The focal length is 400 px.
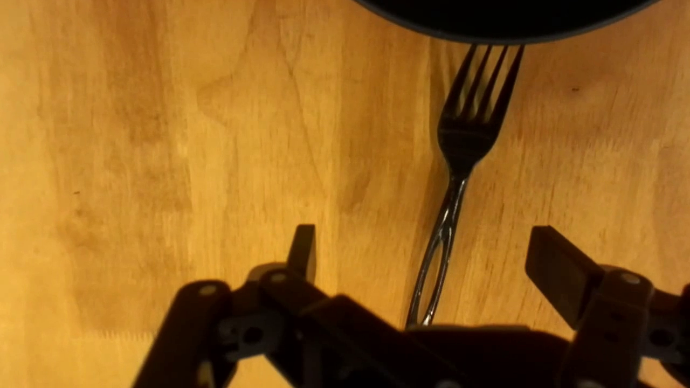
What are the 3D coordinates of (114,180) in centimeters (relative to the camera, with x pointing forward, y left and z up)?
(20.5, 12.0, 0.8)

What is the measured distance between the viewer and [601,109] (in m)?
0.185

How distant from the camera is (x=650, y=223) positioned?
19.7 cm

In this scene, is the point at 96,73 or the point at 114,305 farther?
the point at 114,305

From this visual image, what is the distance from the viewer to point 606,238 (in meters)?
0.200

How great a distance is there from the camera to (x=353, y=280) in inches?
8.36

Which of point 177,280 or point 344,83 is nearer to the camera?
point 344,83

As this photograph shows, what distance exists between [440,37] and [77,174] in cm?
19.2

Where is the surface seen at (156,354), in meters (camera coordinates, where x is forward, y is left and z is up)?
(0.085, 0.041, -0.034)

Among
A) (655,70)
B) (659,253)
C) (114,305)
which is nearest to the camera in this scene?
(655,70)

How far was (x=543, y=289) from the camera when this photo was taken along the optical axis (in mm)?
148

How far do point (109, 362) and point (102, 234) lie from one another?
80mm

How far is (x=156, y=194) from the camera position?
206 millimetres

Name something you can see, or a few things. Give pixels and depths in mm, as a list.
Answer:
- black fork (468, 141): 186 mm

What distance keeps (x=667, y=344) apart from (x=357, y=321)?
9.4 centimetres

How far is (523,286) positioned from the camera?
208mm

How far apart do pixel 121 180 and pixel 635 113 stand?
25.5cm

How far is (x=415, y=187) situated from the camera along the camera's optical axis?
0.198 metres
